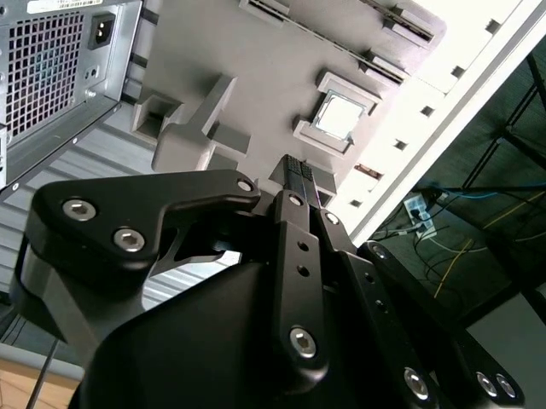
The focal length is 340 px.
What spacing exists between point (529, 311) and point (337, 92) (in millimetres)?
1751

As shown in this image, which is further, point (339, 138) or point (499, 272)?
point (499, 272)

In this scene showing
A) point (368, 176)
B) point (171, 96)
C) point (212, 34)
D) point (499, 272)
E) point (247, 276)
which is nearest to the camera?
point (247, 276)

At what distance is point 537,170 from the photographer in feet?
4.063

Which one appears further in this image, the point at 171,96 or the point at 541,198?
the point at 541,198

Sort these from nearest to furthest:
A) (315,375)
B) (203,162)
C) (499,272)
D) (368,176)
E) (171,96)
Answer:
(315,375) < (203,162) < (171,96) < (368,176) < (499,272)

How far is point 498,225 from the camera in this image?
139.2 cm

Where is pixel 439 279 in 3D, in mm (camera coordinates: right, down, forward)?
(798, 368, 1596)

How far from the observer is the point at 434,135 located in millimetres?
329

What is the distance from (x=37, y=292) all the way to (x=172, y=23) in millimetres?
268

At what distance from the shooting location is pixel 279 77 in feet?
0.987

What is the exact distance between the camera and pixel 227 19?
27.6cm

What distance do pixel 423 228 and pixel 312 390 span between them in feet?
4.864

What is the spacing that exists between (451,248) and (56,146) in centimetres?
158.3

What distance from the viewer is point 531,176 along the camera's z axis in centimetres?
125.2

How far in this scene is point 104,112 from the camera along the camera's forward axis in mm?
294

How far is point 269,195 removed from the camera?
0.132 metres

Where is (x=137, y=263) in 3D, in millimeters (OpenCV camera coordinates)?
(-27, 12, 68)

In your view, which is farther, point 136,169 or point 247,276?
point 136,169

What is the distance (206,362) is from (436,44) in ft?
1.006

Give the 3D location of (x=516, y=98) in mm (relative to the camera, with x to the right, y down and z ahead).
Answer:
(815, -348, 1112)

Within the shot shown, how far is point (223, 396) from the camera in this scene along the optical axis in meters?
0.057

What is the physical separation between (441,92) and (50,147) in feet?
1.062
